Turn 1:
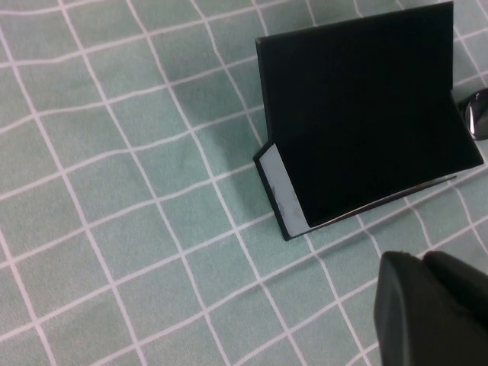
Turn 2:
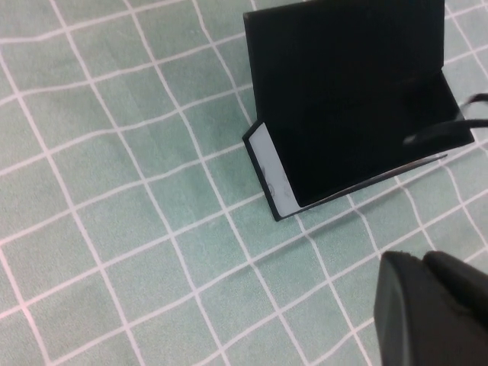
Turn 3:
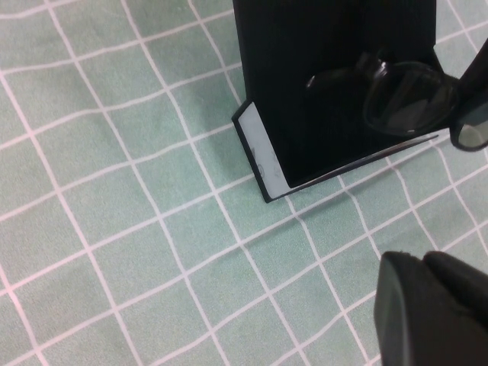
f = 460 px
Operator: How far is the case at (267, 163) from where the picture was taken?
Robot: 304 millimetres
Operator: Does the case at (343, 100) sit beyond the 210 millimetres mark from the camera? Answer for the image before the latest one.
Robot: yes
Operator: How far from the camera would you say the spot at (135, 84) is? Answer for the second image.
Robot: 324 millimetres
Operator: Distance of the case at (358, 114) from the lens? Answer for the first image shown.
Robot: 313 millimetres
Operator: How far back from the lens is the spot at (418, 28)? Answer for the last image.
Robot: 324 millimetres
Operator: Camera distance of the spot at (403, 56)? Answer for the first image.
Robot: 326 millimetres
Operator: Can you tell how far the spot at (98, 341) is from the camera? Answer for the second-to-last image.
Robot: 278 millimetres
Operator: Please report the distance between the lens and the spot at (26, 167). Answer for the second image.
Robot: 291 millimetres
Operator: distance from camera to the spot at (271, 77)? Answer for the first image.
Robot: 281 millimetres
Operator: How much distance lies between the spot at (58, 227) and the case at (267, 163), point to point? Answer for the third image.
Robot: 136 millimetres
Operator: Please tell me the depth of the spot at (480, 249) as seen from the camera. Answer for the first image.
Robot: 372 millimetres
